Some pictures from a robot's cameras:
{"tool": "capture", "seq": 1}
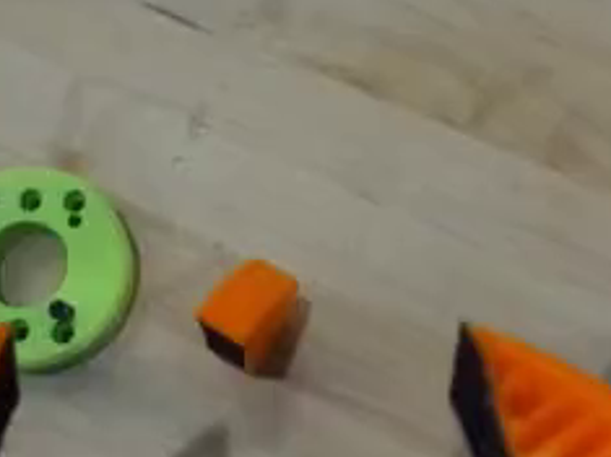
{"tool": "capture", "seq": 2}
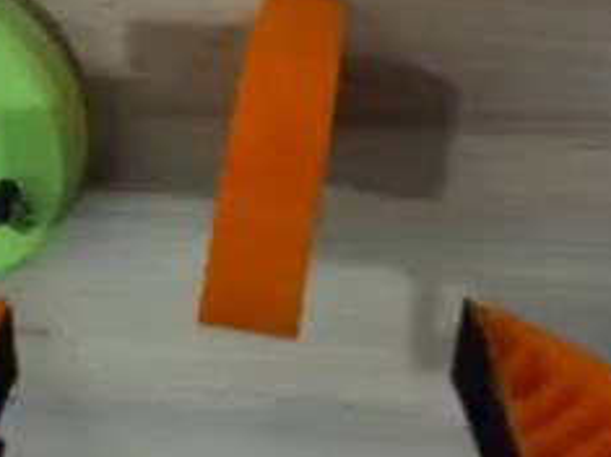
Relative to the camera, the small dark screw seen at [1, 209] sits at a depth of 24.1cm.
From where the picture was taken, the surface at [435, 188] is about 26.6cm away.
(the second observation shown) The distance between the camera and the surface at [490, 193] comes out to 26.6cm.
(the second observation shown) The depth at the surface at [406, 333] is 28.9cm.
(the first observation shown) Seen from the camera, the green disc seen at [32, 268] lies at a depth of 41.6cm.
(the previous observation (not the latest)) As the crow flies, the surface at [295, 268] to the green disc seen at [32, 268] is 11.7cm.
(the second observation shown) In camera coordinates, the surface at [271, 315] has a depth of 17.8cm.
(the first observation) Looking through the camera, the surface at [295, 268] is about 42.1cm away.
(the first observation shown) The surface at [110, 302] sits 39.3cm from the camera.
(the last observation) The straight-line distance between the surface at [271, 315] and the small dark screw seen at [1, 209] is 9.8cm.
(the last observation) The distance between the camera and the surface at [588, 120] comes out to 25.5cm.
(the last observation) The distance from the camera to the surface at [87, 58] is 25.2cm.
